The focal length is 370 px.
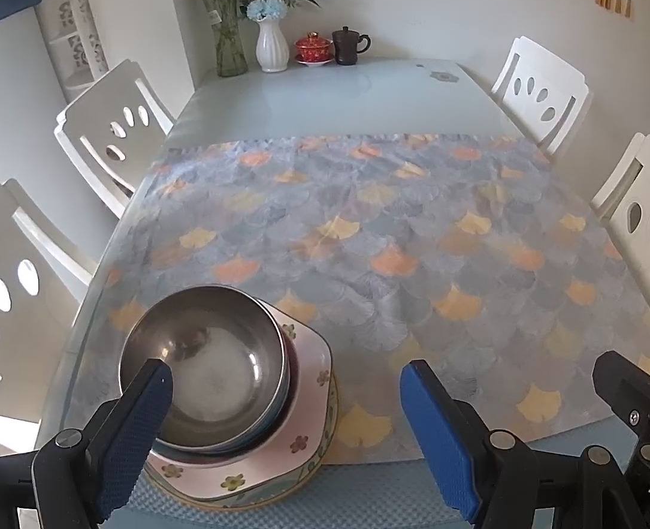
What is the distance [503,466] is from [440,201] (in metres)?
0.506

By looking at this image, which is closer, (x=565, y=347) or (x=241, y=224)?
(x=565, y=347)

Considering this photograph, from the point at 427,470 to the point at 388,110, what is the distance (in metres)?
0.708

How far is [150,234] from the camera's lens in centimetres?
49.9

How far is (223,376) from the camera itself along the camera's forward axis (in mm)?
256

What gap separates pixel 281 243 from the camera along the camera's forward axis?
48.0 centimetres

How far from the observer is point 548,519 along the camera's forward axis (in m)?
0.241

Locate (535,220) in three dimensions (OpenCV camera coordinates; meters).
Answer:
(0.329, -0.068, 0.504)

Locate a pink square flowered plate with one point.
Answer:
(304, 395)

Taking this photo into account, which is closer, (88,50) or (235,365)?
(235,365)

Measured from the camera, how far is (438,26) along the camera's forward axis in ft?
3.099

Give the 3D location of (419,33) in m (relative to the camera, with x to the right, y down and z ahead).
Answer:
(0.315, -0.717, 0.966)

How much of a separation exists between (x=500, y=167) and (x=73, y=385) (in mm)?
735

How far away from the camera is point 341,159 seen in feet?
2.020

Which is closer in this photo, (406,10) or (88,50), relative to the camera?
(88,50)

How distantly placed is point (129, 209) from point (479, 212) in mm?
558

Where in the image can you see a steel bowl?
(209, 358)

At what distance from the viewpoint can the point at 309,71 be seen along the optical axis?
94.8cm

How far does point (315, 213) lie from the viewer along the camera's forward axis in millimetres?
519
